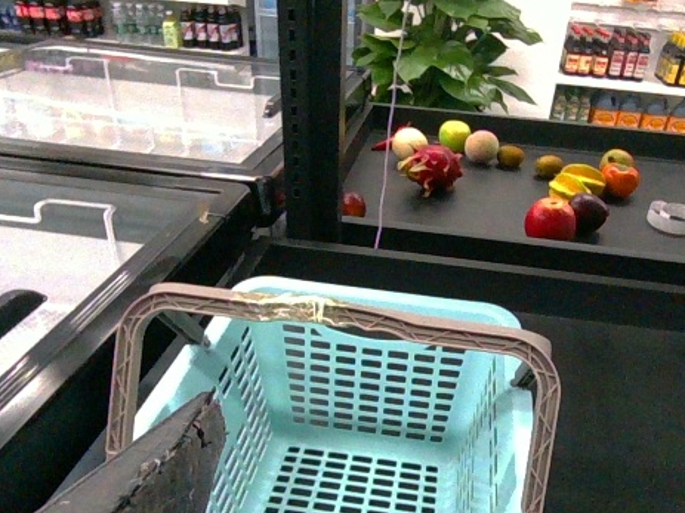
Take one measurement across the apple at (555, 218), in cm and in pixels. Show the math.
True span ≈ 9.5 cm
Edge pixels: (525, 218), (576, 218)
Span in pixels = 576 − 525 = 51 px
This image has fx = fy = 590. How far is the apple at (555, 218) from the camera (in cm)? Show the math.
Distance = focal length × true span ÷ span in pixels = 590 × 9.5 ÷ 51 = 109.9 cm
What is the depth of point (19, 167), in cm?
94.0
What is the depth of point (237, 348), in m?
0.574
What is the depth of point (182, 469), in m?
0.086
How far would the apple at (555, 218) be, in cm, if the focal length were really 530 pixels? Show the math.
Distance = focal length × true span ÷ span in pixels = 530 × 9.5 ÷ 51 = 98.7 cm
